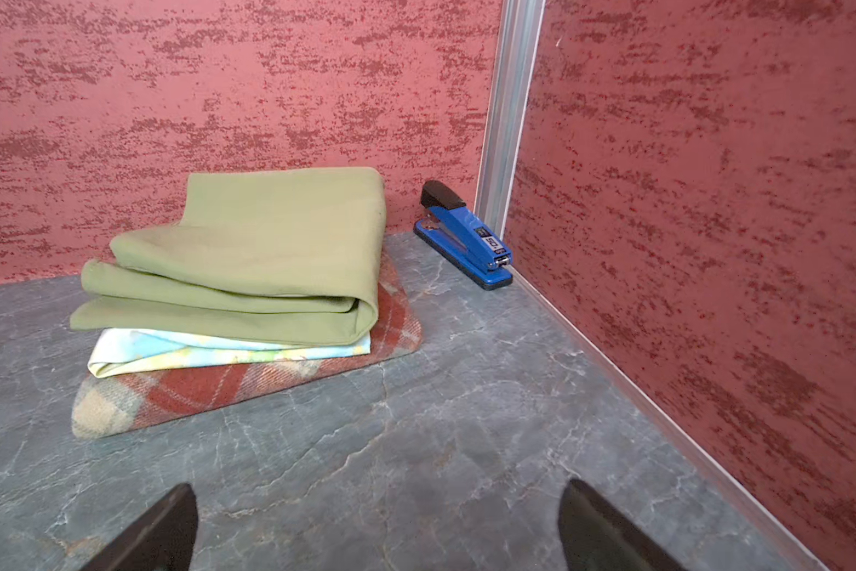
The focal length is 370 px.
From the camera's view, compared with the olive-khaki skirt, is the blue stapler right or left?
Right
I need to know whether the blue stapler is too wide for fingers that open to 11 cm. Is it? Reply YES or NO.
NO
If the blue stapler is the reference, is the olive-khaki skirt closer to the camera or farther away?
Closer
